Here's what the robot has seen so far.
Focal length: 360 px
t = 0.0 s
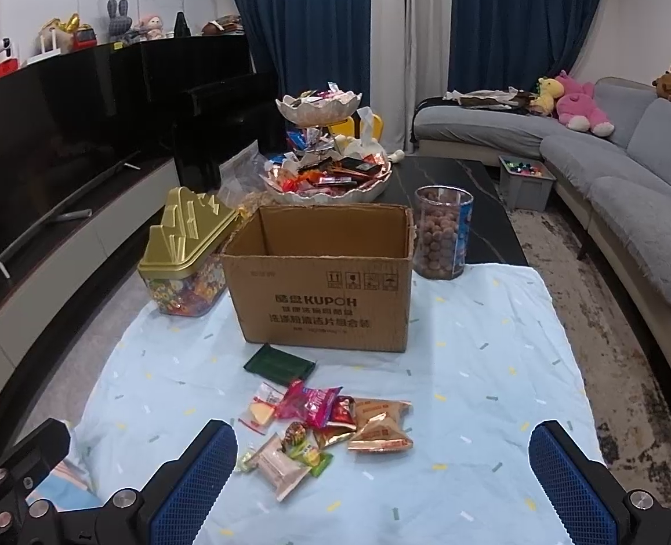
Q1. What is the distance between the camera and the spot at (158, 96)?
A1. ~1733 mm.

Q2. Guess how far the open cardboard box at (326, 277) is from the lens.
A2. ~415 mm.

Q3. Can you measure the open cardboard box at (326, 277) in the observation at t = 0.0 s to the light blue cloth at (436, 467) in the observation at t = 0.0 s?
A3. ~246 mm.

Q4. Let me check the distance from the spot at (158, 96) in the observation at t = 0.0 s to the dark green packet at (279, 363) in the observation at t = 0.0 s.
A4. ~1983 mm.

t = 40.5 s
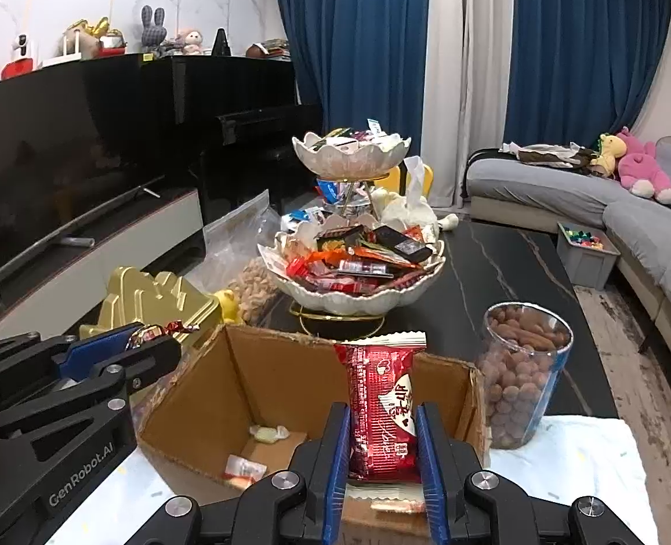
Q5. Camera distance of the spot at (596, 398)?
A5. ~380 mm.

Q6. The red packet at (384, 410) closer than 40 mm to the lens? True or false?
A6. False.

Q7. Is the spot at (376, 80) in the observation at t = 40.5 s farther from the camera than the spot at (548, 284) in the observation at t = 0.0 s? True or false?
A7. True.

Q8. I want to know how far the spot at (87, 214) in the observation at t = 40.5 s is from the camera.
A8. ~1325 mm.

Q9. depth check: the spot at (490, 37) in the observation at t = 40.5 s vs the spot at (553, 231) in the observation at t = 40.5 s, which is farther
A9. The spot at (490, 37) in the observation at t = 40.5 s.

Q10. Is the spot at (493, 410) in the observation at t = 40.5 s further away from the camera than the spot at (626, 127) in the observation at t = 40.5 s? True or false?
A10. False.

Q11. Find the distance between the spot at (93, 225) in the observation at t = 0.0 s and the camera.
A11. ~1245 mm.

